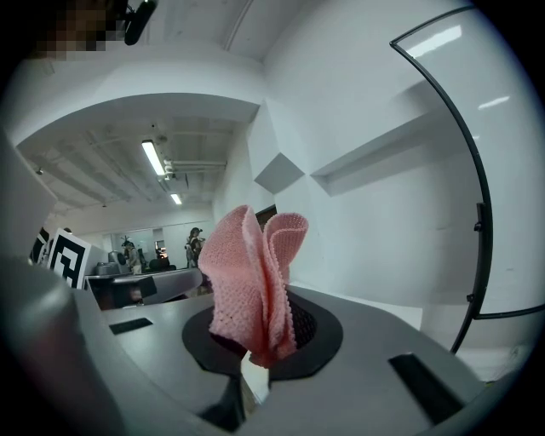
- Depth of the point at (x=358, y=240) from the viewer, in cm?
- That's 67.4cm.
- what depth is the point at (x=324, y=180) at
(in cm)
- 82.2cm from the camera.
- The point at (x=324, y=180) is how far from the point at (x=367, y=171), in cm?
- 28.6cm
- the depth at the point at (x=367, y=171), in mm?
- 586mm, roughly.
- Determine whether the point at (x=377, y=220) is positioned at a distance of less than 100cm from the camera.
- yes
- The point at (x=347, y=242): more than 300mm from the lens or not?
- yes
